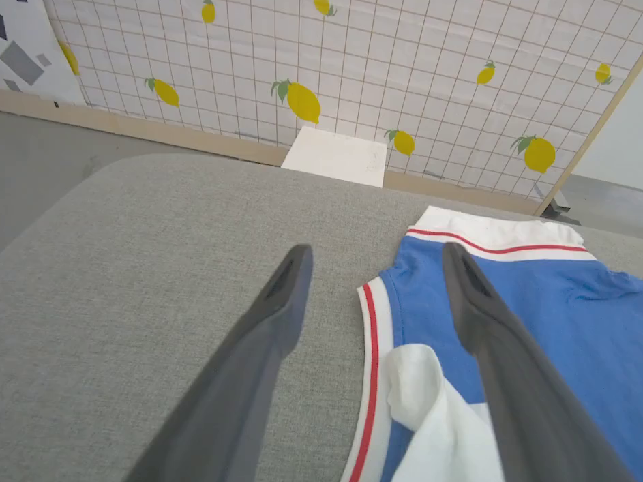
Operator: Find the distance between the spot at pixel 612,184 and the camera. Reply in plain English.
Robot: Roughly 95.3 centimetres from the viewpoint.
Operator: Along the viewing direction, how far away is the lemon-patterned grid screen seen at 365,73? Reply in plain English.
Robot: The depth is 70.7 centimetres.
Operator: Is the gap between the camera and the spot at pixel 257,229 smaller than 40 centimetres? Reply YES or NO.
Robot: YES
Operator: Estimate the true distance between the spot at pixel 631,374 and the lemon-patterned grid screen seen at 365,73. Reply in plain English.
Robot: Approximately 69.6 centimetres.
